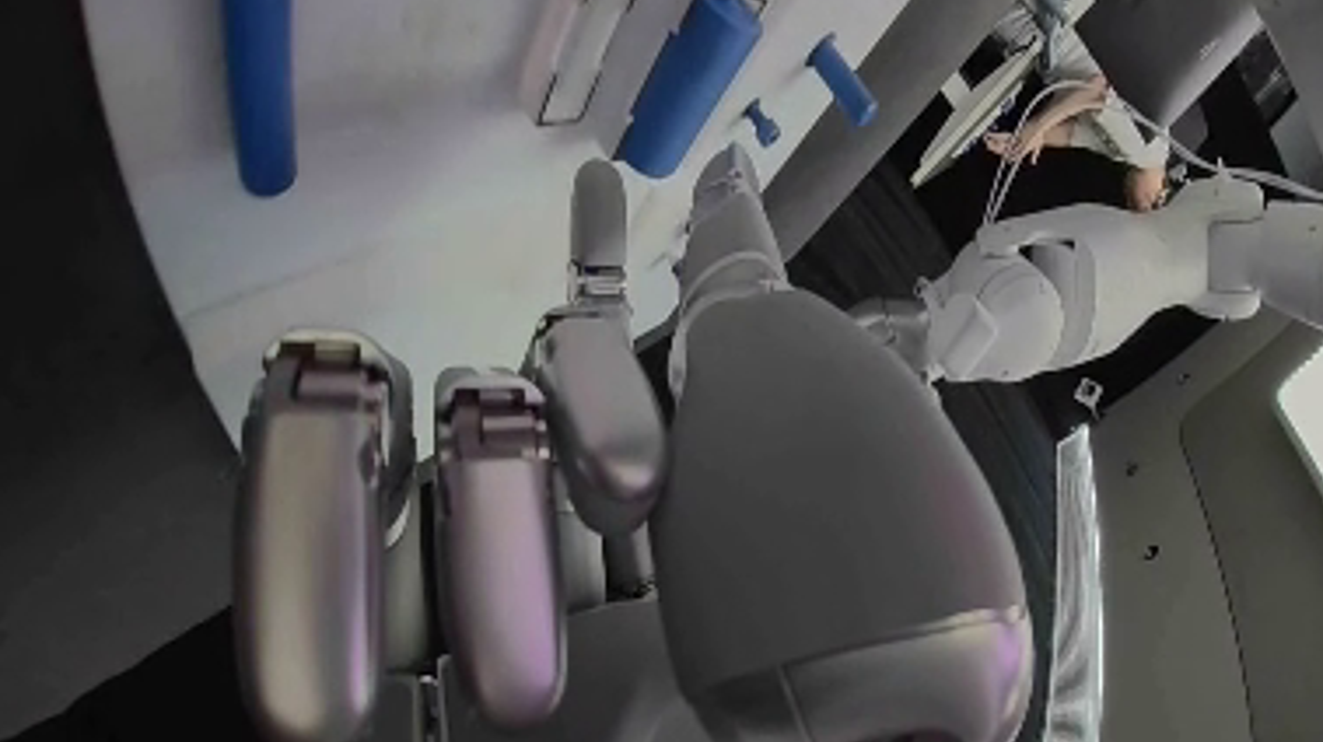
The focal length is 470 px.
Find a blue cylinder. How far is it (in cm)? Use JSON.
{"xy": [705, 57], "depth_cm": 14.4}
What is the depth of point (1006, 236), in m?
0.331
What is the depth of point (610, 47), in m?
0.136
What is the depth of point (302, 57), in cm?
8.2
